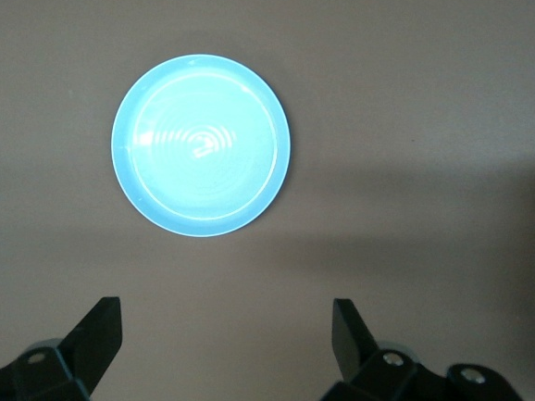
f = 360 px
[request] In the end effector's frame, what displacement reaches the light blue plate located at (202, 131)?
[reply] 3.9 cm left; 9.6 cm up; 22.3 cm forward.
